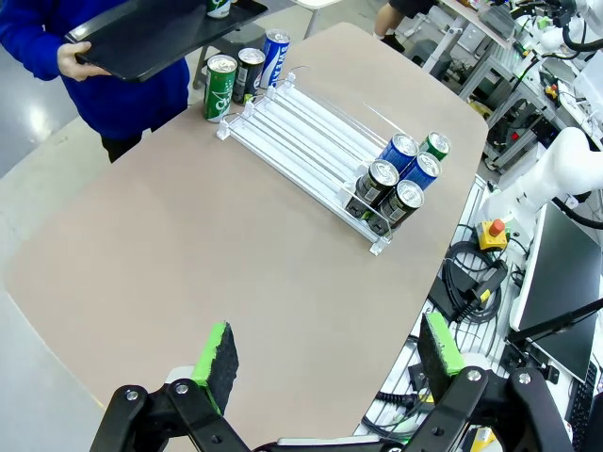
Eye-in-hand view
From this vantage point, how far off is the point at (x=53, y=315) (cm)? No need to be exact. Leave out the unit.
40
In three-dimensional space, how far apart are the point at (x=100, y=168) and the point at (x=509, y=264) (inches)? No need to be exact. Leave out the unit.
69
